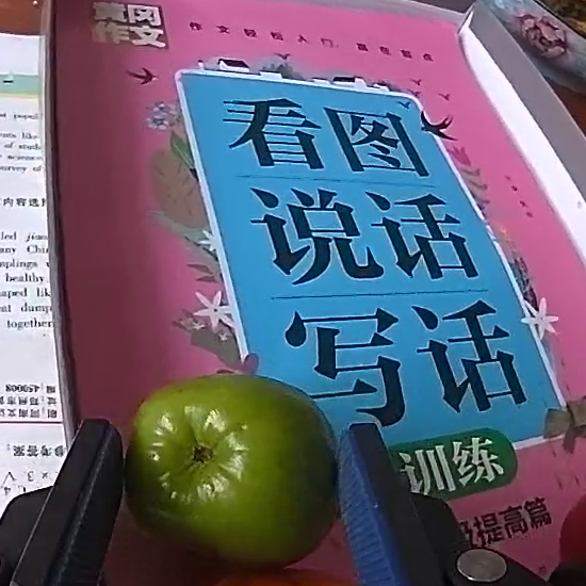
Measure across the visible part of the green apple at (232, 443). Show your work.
True size: about 3.7 cm
Edge pixels: (232, 374), (232, 564)
Apparent size = 564 - 374 = 190 px
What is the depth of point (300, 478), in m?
0.117
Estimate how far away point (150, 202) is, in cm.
20.8
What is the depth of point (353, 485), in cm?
10.9
